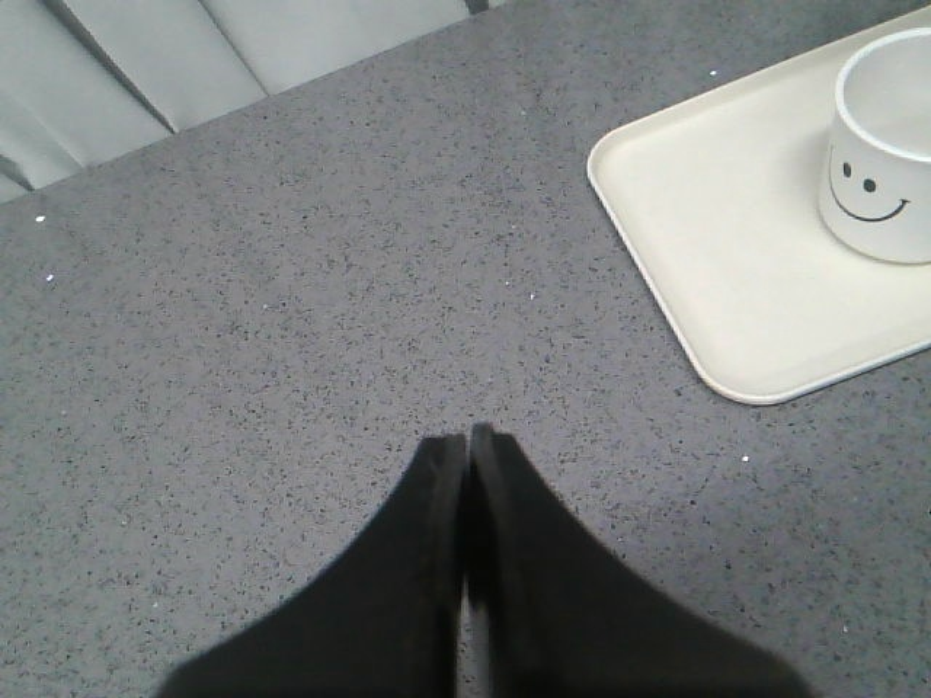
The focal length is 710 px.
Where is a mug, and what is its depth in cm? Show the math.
Pixel: (874, 197)
Edge pixels: (874, 41), (874, 256)
Apparent size = 256 - 41 = 215 px
Physical size ≈ 11.2 cm
Distance = focal length * physical size / apparent size = 710 * 11.2 / 215 = 37.0 cm
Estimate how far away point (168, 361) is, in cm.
49.9
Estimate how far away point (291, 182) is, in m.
0.565
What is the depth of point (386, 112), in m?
0.581
